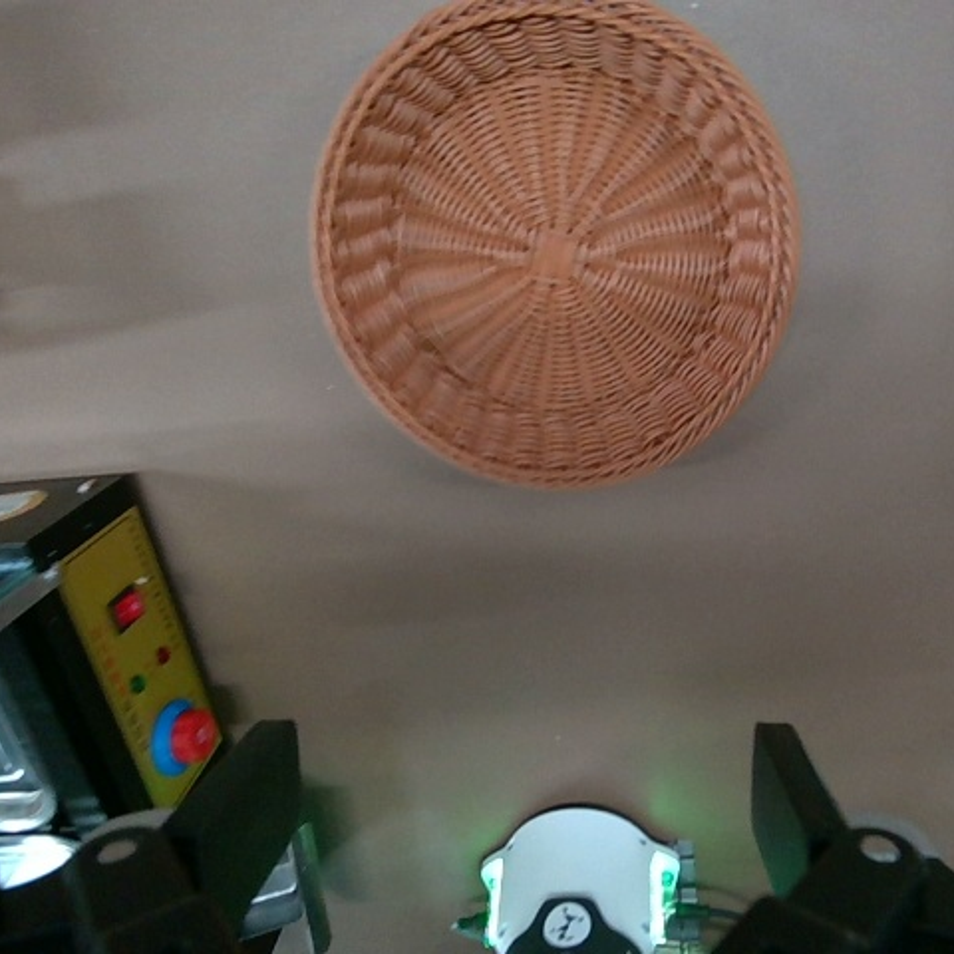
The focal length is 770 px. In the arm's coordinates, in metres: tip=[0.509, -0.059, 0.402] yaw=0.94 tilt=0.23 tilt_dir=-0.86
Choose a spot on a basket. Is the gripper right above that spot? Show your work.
Basket: at (555, 199)
Where the gripper would land: (596, 348)
Offset right in the picture: about -0.025 m
Offset up in the picture: about 0.096 m
Picture right, in the arm's axes = (cos(yaw), sin(yaw)) = (cos(0.94), sin(0.94)) = (0.590, 0.808)
Picture up, in the arm's axes = (-sin(yaw), cos(yaw)) = (-0.808, 0.590)
Move = offset right * picture right + offset up * picture up = -0.025 * (0.590, 0.808) + 0.096 * (-0.808, 0.590) = (-0.092, 0.036) m
Target = tip + move = (0.509, -0.059) + (-0.092, 0.036) = (0.417, -0.023) m
Length of the move = sqrt((-0.092)^2 + 0.036^2) = 0.099 m
Lined up (within 0.02 m)? 0.099 >= 0.02, so no
